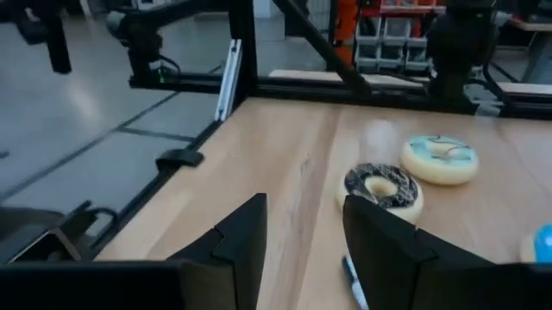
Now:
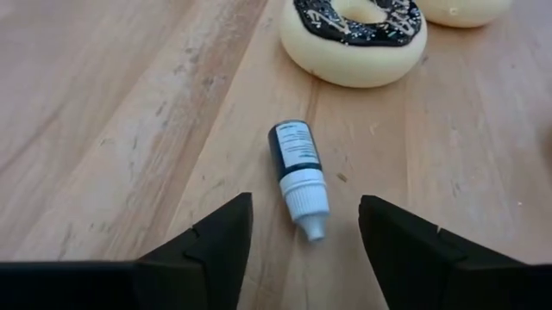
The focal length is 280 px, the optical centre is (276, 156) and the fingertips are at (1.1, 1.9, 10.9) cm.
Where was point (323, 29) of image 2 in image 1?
[363, 200]
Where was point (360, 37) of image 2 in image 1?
[383, 205]
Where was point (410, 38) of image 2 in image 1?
[413, 201]
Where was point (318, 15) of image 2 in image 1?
[359, 193]
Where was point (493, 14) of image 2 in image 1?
[467, 177]
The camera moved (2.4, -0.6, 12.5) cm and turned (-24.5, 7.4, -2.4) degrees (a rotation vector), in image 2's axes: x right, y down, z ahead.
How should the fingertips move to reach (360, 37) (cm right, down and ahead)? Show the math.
Same point in image 1: (383, 205)
Lens distortion: small
Without the rotation = (383, 205) rotated by (24.5, -7.4, 2.4) degrees = (345, 87)
Disparity in y = 87 - 37 = 50 px
Pixels from centre = 87 - 156 = -69 px
Depth = (focal length · move down - pixels from centre · move ahead) / disparity = (280 · (-0.6) - (-69) · 12.5) / 50 = (-168 - (-862.5)) / 50 = 694.5 / 50 = 13.9 cm
Right of the camera = (x - centre x) · depth / focal length = (360 - 276) · 13.9 / 280 = 4.2 cm
Down from the camera = (y - centre y) · depth / focal length = (37 - 156) · 13.9 / 280 = -5.9 cm
From the fingertips = (right, down, depth) - fingertips = (4.2, -5.9, 13.9) - (1.1, 1.9, 10.9) = (3.1, -7.8, 3.0) cm
Would closing now pinch that exact spot? no
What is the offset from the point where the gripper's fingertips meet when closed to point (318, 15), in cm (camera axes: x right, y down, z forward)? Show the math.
Same point in image 1: (359, 193)
Lens distortion: small
Without the rotation = (359, 193) rotated by (24.5, -7.4, 2.4) degrees = (323, 74)
Disparity in y = 74 - 15 = 59 px
Pixels from centre = 74 - 156 = -82 px
Depth = (focal length · move down - pixels from centre · move ahead) / disparity = (280 · (-0.6) - (-82) · 12.5) / 59 = (-168 - (-1025)) / 59 = 857 / 59 = 14.5 cm
Right of the camera = (x - centre x) · depth / focal length = (318 - 276) · 14.5 / 280 = 2.2 cm
Down from the camera = (y - centre y) · depth / focal length = (15 - 156) · 14.5 / 280 = -7.3 cm
From the fingertips = (right, down, depth) - fingertips = (2.2, -7.3, 14.5) - (1.1, 1.9, 10.9) = (1.1, -9.2, 3.6) cm
Would closing now pinch that exact spot? no
